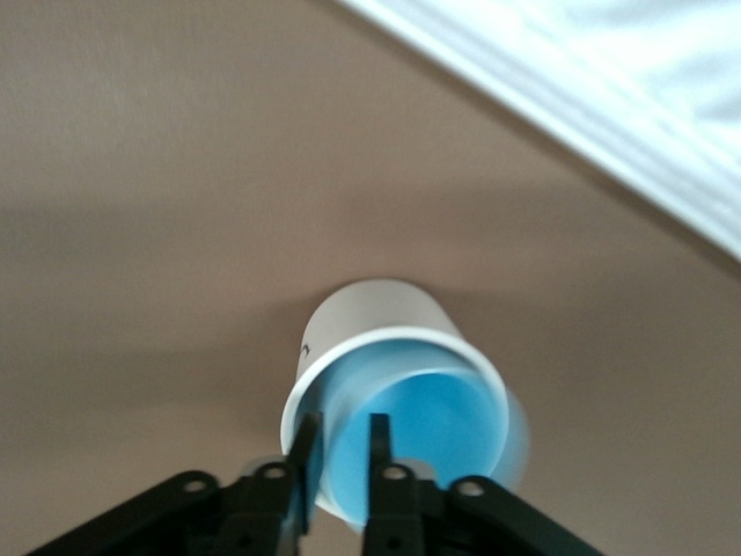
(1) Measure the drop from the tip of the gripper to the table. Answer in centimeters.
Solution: 10.3
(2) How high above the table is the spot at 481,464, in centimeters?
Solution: 9.2
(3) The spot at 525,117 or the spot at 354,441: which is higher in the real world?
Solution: spot at 354,441
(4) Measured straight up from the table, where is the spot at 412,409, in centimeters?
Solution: 6.2
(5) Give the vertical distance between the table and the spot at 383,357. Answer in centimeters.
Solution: 7.5
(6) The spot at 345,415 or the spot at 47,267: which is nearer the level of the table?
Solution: spot at 47,267
